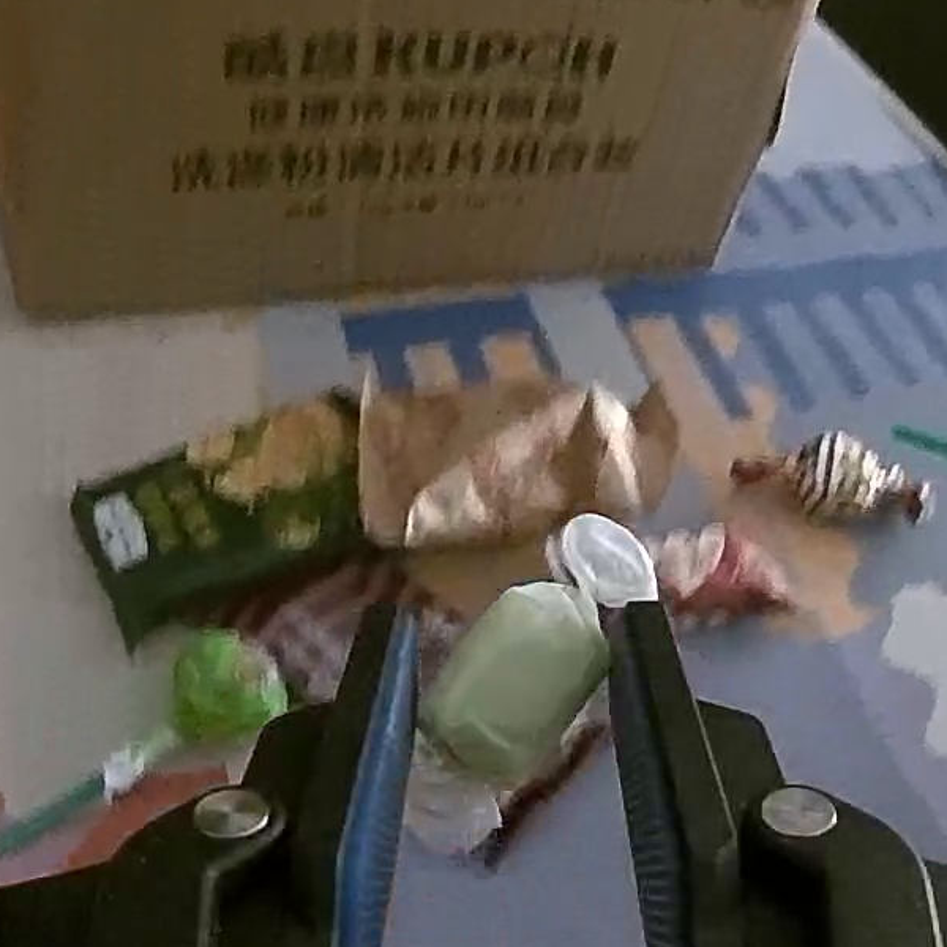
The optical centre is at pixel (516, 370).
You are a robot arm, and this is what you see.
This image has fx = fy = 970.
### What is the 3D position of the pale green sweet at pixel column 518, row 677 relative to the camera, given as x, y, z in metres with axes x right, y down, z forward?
(0.001, 0.036, 0.117)

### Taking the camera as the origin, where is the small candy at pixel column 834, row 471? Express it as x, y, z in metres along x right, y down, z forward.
(0.091, 0.024, 0.263)

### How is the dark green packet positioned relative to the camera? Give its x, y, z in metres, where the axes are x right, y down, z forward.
(-0.063, 0.030, 0.232)

